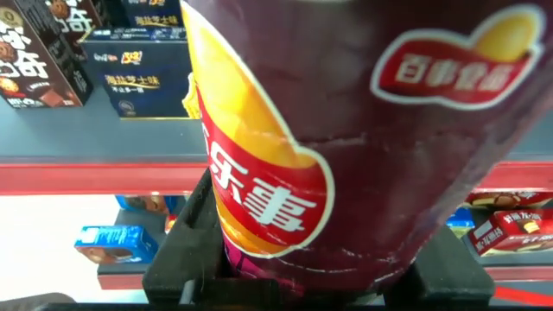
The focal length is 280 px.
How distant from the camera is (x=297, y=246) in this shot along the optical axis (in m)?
0.06

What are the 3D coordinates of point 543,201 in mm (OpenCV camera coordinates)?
(670, 108, 702)

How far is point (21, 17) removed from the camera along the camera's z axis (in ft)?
0.97

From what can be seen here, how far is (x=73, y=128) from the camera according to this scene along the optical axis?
0.35 m

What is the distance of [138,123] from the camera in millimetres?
363

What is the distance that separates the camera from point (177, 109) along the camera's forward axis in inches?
13.96

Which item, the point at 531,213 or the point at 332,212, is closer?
the point at 332,212

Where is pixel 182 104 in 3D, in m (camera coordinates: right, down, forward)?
(-0.116, -0.067, 0.349)

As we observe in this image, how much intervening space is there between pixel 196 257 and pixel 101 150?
32.3 centimetres

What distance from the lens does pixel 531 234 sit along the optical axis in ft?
2.01

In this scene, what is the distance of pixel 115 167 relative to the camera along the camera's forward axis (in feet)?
1.07

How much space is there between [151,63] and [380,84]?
32.0cm

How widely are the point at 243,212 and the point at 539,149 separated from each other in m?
0.43

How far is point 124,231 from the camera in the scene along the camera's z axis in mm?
620

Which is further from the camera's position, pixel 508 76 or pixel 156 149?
pixel 156 149

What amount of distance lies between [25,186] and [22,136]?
2.53 inches

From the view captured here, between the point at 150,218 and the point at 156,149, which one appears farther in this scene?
the point at 150,218

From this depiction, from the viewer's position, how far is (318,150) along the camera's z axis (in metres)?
0.04

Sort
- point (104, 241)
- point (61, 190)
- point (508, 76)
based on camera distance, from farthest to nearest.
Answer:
point (104, 241) → point (61, 190) → point (508, 76)

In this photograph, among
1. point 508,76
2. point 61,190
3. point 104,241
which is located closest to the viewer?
point 508,76

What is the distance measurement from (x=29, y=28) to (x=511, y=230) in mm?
894

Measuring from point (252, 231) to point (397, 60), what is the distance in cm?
4.5

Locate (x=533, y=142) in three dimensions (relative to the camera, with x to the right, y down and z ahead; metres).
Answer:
(0.318, -0.021, 0.345)
